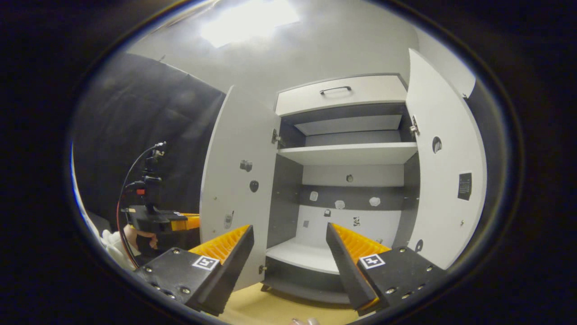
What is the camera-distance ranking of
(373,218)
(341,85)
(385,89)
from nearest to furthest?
(385,89)
(341,85)
(373,218)

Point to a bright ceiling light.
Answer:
(248, 20)

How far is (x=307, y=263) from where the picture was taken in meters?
0.410

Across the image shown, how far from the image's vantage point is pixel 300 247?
58.5 cm

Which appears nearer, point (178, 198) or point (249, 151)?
point (249, 151)

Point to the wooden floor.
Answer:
[265, 310]

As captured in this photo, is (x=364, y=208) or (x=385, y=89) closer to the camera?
(x=385, y=89)

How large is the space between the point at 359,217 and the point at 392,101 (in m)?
0.545

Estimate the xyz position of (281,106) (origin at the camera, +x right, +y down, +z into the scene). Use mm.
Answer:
(-32, -267, 527)

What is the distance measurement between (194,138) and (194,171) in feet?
0.651

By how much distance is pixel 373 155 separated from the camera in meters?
0.403

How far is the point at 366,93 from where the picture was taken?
348 millimetres

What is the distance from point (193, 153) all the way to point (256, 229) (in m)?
0.554

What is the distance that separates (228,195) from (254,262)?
33.0cm

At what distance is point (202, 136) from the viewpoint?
0.674 metres

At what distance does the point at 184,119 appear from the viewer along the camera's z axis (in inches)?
22.09

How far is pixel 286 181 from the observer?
0.604 meters

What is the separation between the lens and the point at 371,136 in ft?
1.871

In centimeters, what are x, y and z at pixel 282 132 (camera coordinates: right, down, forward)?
(-2.8, -15.3, 55.6)
